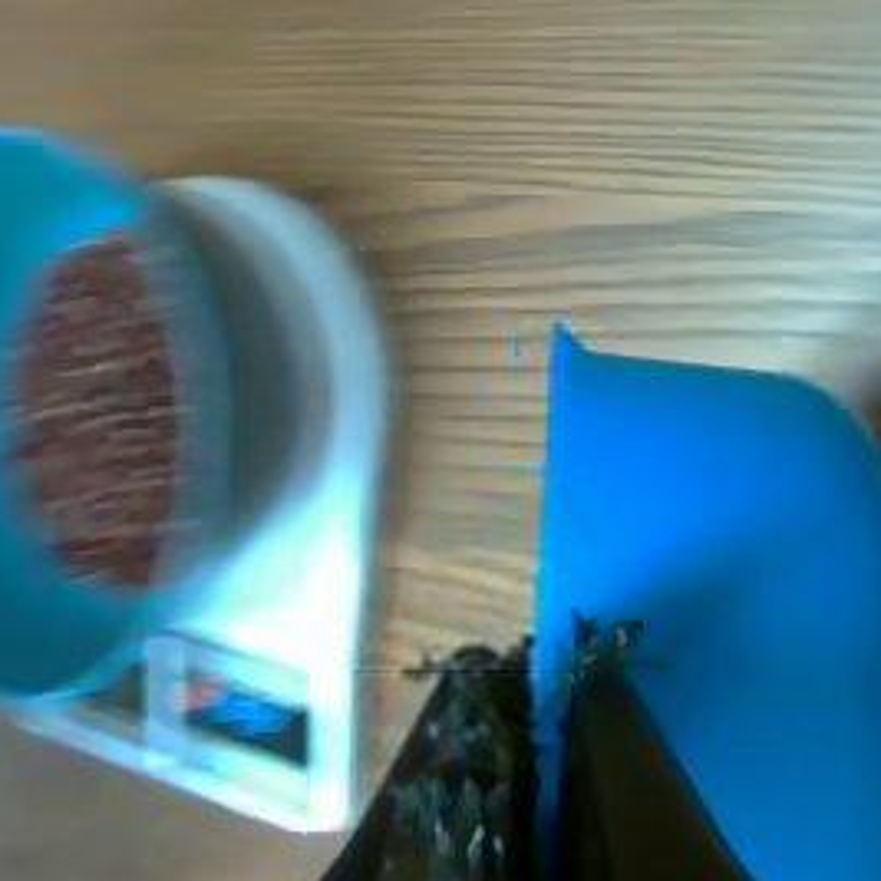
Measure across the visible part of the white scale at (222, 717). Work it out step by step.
Real size ≈ 21.4 cm
Opposite edges: (180, 788), (326, 229)
Apparent size = √((326 − 180)² + (788 − 229)²) = 578 px
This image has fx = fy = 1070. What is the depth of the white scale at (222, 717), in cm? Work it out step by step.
Distance from the camera = focal length × real size / apparent size = 1070 × 21.4 / 578 = 39.6 cm
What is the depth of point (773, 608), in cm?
10.1
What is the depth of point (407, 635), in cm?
37.3
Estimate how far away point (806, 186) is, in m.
0.319
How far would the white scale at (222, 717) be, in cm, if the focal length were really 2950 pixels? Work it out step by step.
Distance from the camera = focal length × real size / apparent size = 2950 × 21.4 / 578 = 109.2 cm
